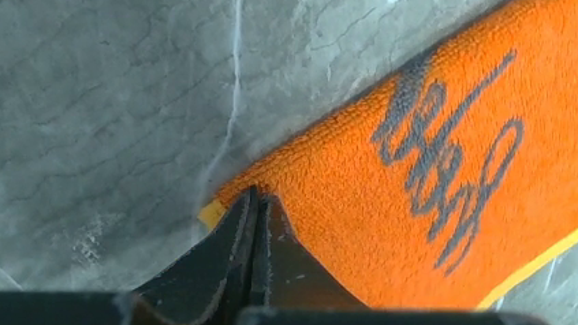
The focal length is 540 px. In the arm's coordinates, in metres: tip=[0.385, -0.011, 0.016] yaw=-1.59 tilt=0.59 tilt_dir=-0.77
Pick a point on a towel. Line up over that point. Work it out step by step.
Towel: pixel (517, 137)
Going straight down, the gripper lands at: (253, 194)
Gap right in the image ≈ 0.094 m
Gap up in the image ≈ 0.003 m
Image right, in the arm's axes = (cos(yaw), sin(yaw)) = (cos(-1.59), sin(-1.59)) = (-0.019, -1.000)
Image up, in the arm's axes = (-sin(yaw), cos(yaw)) = (1.000, -0.019)
Move = gap right × image right + gap up × image up = 0.094 × (-0.019, -1.000) + 0.003 × (1.000, -0.019) = (0.001, -0.094) m
Target = tip + move = (0.385, -0.011) + (0.001, -0.094) = (0.386, -0.105) m
Length of the move = √(0.001² + (-0.094)²) = 0.094 m
Lined up before the move (within 0.02 m)? 0.094 ≥ 0.02, so no
